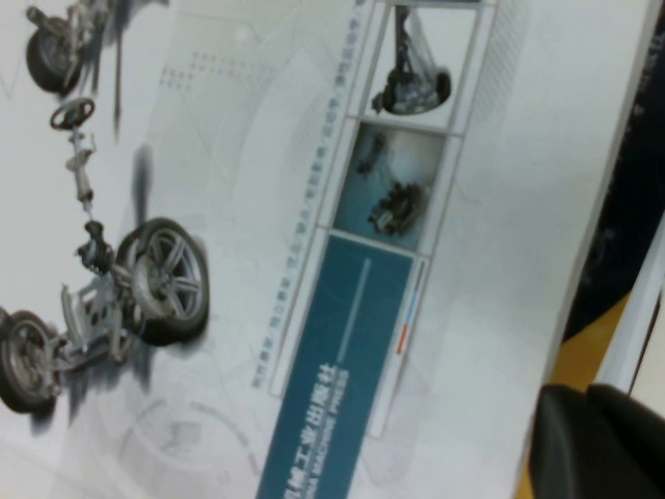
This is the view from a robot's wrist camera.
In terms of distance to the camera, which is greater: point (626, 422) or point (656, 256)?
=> point (656, 256)
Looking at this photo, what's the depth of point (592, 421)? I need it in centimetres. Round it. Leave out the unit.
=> 10
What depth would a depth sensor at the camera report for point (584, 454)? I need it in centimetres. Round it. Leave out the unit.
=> 9
